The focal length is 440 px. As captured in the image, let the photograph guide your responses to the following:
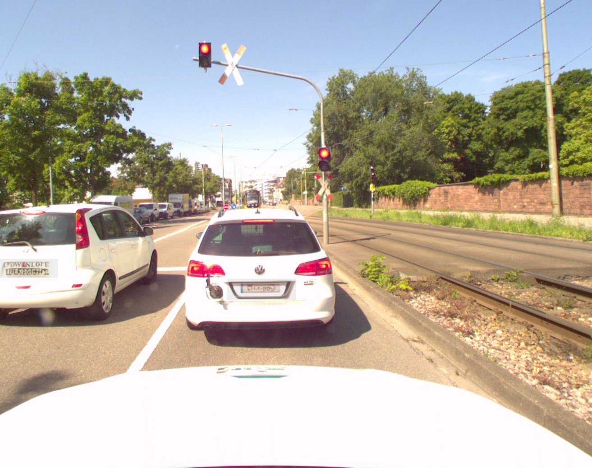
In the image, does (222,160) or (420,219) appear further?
(222,160)

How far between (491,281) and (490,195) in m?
21.9

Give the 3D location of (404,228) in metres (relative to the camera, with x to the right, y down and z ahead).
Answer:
(4.61, -0.31, 19.94)

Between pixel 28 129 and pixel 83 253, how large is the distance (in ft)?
74.4

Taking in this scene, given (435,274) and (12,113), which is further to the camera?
(12,113)

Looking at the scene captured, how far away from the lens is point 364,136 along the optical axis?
54382 mm

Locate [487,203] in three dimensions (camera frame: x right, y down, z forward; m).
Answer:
(11.68, -2.00, 28.78)

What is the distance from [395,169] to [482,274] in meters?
45.7

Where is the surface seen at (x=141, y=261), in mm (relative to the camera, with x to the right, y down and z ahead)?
(-2716, 467, 7424)

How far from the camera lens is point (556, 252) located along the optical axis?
34.9 ft

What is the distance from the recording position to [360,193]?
55277mm

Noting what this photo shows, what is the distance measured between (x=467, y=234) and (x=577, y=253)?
18.5 feet

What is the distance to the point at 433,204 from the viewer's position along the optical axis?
36.8 m

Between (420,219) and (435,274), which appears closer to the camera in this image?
(435,274)

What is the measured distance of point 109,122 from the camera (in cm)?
3063

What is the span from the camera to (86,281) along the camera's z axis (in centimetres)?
525

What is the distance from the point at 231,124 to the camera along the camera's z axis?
47.6 meters

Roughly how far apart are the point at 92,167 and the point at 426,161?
38.8 m

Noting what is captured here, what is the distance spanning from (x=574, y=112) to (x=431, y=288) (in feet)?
306

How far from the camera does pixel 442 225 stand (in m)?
20.2

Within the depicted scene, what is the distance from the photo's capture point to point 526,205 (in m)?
24.9

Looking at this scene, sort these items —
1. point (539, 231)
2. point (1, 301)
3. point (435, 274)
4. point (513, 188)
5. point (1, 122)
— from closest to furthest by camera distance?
point (1, 301), point (435, 274), point (539, 231), point (1, 122), point (513, 188)

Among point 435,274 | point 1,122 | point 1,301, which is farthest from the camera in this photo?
point 1,122
